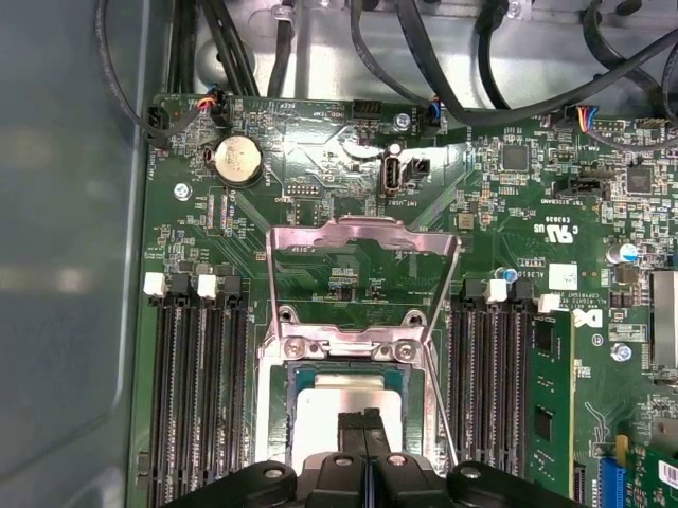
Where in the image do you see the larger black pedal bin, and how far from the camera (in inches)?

I don't see any larger black pedal bin in this image.

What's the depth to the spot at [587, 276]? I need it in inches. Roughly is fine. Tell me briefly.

The z-distance from the camera to the spot at [587, 276] is 7 inches.

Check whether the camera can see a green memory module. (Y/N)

Y

